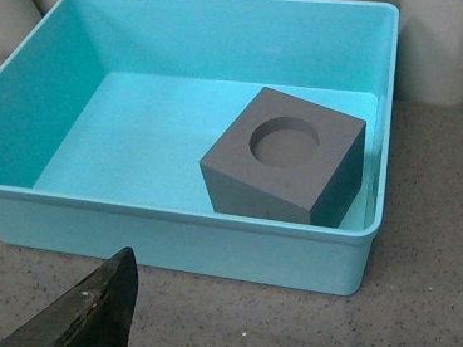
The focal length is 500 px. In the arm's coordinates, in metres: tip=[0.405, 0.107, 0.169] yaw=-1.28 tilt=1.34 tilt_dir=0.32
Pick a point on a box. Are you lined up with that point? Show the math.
Box: pixel (72, 155)
Going straight down, the gripper lands: below the image
Offset right in the image ≈ -0.239 m
Offset up in the image ≈ 0.281 m
Image right, in the arm's axes = (cos(yaw), sin(yaw)) = (cos(-1.28), sin(-1.28)) = (0.287, -0.958)
Image up, in the arm's axes = (-sin(yaw), cos(yaw)) = (0.958, 0.287)
Move = offset right × image right + offset up × image up = -0.239 × (0.287, -0.958) + 0.281 × (0.958, 0.287) = (0.201, 0.310) m
Goal = tip + move = (0.405, 0.107) + (0.201, 0.310) = (0.606, 0.417) m
Length of the move = √(0.201² + 0.310²) = 0.369 m
Lined up (within 0.02 m)? 0.369 ≥ 0.02, so no
